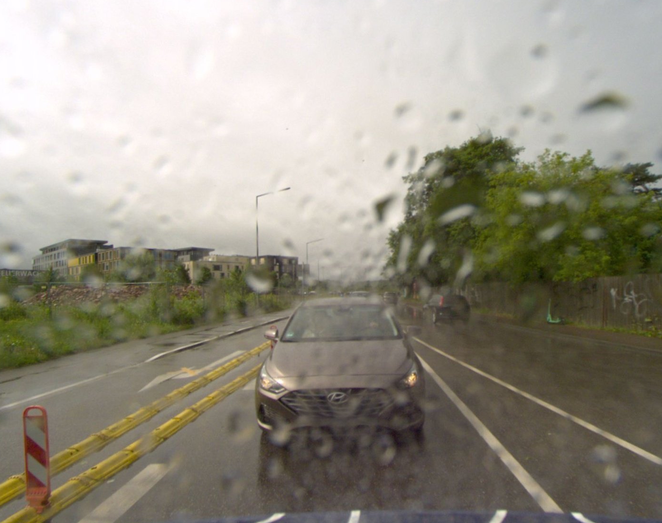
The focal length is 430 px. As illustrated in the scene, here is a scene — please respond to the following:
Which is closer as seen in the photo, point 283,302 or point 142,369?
point 142,369

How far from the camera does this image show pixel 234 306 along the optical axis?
88.1 feet

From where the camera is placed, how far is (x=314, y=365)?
14.6 ft

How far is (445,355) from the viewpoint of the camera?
436 inches

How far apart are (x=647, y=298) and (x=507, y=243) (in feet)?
23.5

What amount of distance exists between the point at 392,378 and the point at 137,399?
4.80m

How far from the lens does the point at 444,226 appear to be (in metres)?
29.6

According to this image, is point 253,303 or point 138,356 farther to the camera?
point 253,303

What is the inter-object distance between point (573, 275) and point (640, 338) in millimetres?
4403

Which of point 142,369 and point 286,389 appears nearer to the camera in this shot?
point 286,389

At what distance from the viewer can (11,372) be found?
926 centimetres

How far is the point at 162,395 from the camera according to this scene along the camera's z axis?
727cm

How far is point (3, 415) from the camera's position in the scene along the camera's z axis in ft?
20.6

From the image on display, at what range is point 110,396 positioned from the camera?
24.1ft

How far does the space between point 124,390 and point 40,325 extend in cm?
1458

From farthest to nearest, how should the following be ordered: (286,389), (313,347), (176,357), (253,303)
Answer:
(253,303) > (176,357) > (313,347) > (286,389)

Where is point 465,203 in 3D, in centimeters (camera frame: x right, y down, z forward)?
(847, -352, 2672)

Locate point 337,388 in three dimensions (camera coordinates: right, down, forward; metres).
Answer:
(0.08, 1.23, 4.06)

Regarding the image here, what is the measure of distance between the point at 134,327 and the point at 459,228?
60.7ft

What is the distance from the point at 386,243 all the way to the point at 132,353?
60178 mm

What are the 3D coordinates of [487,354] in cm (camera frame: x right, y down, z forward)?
(415, 245, 1098)

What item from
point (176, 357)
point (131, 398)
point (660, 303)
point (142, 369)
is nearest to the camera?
point (131, 398)

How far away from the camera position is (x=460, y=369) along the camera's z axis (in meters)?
8.72
